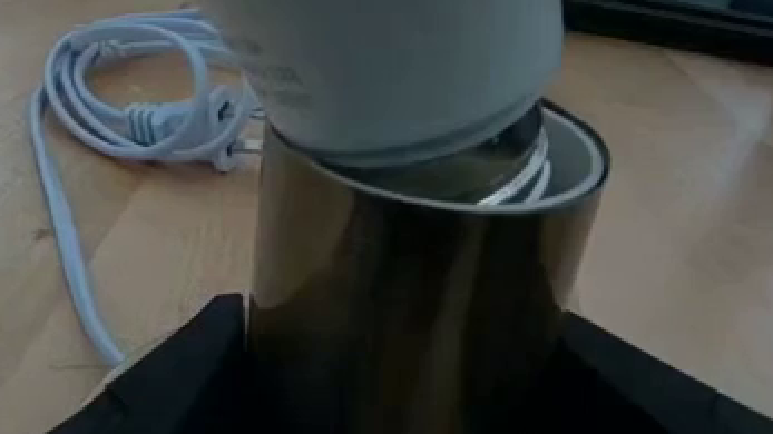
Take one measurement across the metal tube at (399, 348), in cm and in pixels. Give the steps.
Actual span ≈ 3.5 cm
Endpoints: (251, 337), (544, 360)
Span in the image = √((544 − 251)² + (360 − 337)²) = 294 px
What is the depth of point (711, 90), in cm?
41.1
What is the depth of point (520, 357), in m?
0.082
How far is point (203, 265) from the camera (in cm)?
18.9
